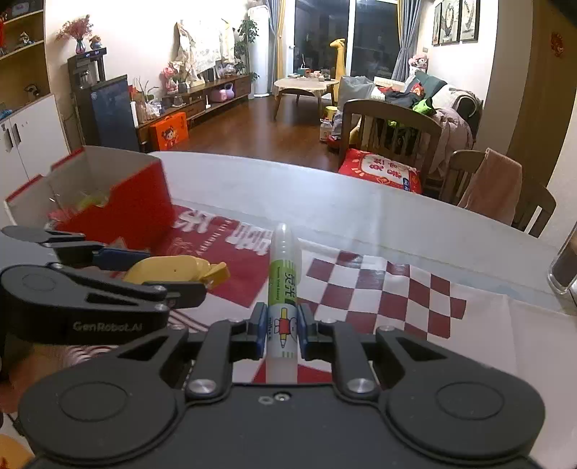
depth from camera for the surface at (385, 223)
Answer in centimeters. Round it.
39cm

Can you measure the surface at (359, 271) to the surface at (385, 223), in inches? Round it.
5in

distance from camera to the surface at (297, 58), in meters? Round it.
3.87m

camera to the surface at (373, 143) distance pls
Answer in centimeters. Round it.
157cm

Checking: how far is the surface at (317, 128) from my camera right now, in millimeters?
2838mm

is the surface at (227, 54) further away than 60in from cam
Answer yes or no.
yes

